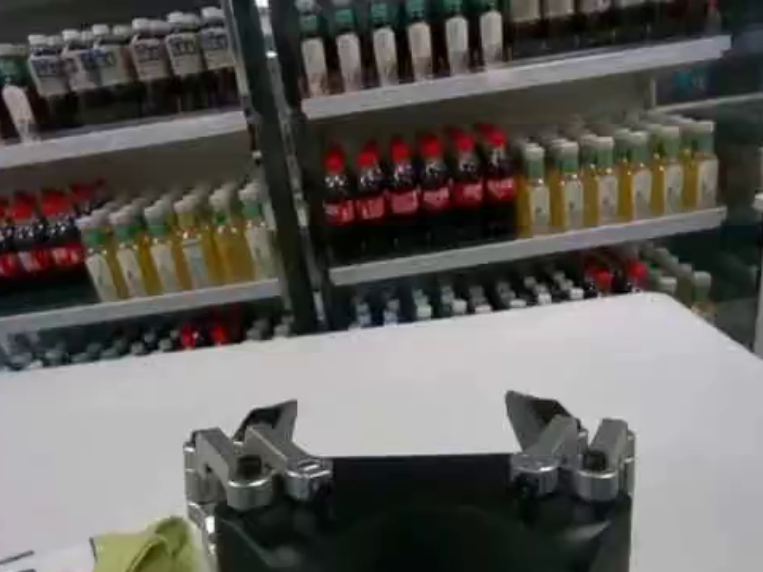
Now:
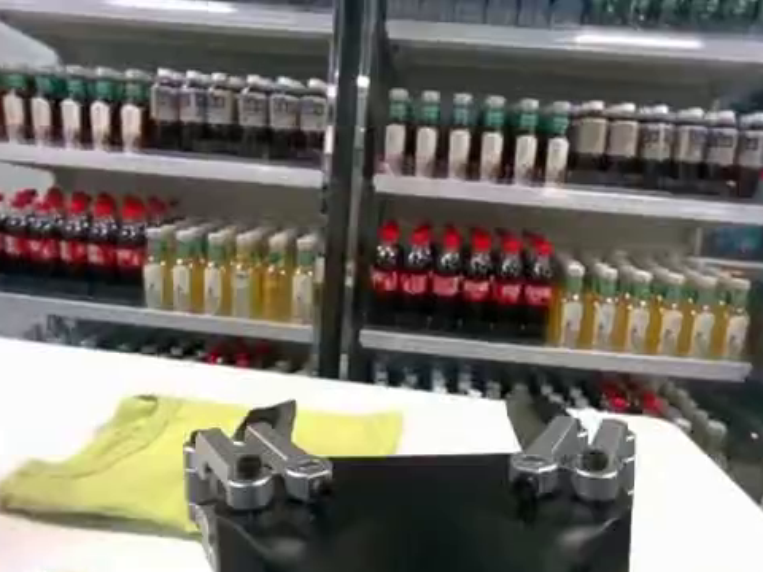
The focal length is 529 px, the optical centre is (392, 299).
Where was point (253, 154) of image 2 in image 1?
[166, 111]
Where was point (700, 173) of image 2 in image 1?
[645, 16]
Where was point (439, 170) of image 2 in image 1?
[370, 80]
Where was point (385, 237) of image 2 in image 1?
[330, 166]
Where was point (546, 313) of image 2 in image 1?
[513, 205]
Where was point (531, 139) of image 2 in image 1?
[460, 20]
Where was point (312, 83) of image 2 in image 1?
[206, 13]
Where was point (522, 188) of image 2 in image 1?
[461, 78]
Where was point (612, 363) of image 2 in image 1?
[589, 239]
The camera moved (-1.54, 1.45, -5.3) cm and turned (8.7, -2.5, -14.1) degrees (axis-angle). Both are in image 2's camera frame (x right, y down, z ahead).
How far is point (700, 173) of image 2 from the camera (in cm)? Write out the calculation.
Match in image 1: (645, 16)
Lens distortion: small
With the camera's turn undone = (645, 16) rotated by (-8.7, 2.5, 14.1) degrees = (708, 175)
Shift in x = 708 − 700 = 8 px, too small to triangulate
Depth by eye ≈ 118.0 cm
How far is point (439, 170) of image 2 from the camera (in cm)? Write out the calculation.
Match in image 1: (370, 80)
Lens distortion: small
With the camera's turn undone = (370, 80) rotated by (-8.7, 2.5, 14.1) degrees = (435, 172)
Shift in x = 435 − 439 = -4 px, too small to triangulate
Depth by eye ≈ 122.9 cm
